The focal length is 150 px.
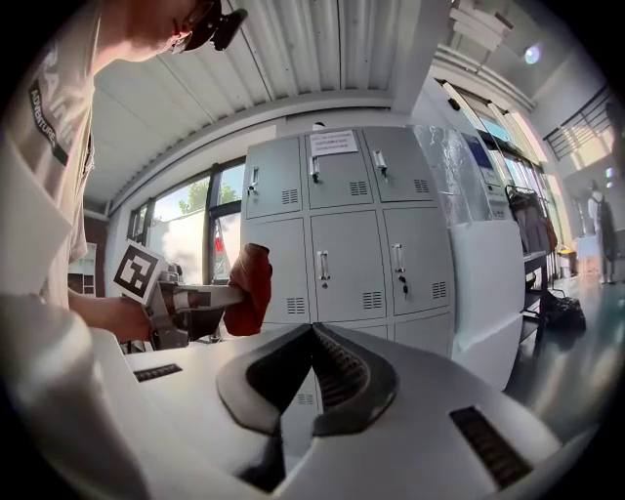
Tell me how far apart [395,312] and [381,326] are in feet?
0.258

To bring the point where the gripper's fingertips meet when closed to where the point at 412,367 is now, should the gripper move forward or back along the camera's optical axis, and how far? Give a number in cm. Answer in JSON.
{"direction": "back", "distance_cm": 5.7}

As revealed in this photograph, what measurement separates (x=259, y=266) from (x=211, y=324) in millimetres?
130

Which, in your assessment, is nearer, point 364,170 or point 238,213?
point 364,170

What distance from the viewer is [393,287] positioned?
20.04 inches

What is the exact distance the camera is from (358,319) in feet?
1.674

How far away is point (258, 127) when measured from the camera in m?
1.235

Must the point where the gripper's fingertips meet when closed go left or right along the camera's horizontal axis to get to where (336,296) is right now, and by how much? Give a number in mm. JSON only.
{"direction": "right", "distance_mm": 93}

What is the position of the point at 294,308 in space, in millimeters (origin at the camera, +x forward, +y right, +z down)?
(546, -73, 225)

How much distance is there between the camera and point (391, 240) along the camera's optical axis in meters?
0.532

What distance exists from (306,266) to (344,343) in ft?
1.591

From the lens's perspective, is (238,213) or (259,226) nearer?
(259,226)

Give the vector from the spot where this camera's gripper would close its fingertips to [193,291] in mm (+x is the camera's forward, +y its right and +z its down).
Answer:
(50, -147, 1)

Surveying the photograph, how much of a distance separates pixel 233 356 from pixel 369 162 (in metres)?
0.745

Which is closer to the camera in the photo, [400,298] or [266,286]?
[266,286]

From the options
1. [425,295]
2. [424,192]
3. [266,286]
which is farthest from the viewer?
[424,192]

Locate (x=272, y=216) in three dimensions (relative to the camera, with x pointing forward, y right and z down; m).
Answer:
(0.604, -0.171, -0.142)

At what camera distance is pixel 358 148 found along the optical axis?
597 millimetres

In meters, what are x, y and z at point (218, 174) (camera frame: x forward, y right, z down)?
(1.577, -1.213, -0.965)

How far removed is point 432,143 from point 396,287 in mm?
842

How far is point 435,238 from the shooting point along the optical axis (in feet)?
1.669

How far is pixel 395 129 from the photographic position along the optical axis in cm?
58.9

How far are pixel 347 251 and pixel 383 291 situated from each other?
0.669 ft

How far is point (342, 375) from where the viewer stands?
0.227 feet

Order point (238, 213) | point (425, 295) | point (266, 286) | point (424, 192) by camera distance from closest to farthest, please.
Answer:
1. point (266, 286)
2. point (425, 295)
3. point (424, 192)
4. point (238, 213)

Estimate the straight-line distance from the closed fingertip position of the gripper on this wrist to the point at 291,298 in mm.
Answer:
471

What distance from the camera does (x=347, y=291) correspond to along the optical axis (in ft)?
1.737
